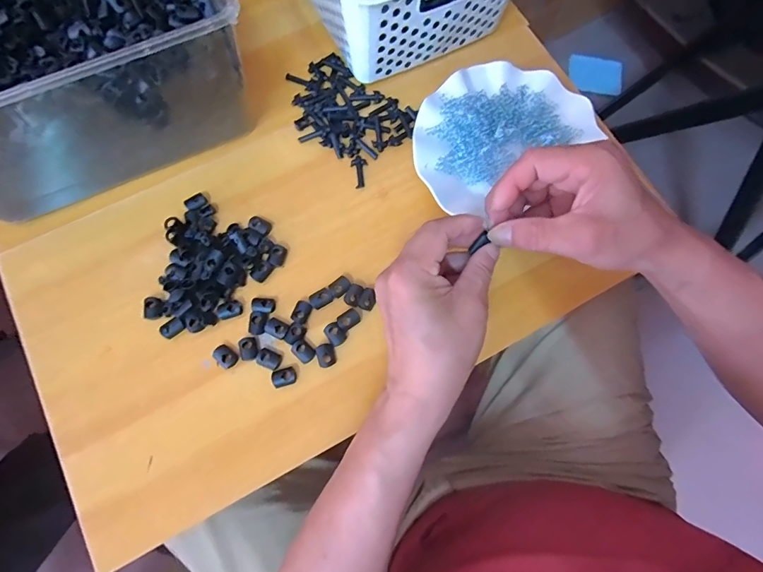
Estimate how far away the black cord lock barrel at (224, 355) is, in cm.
36.0
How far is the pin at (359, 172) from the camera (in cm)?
41.0
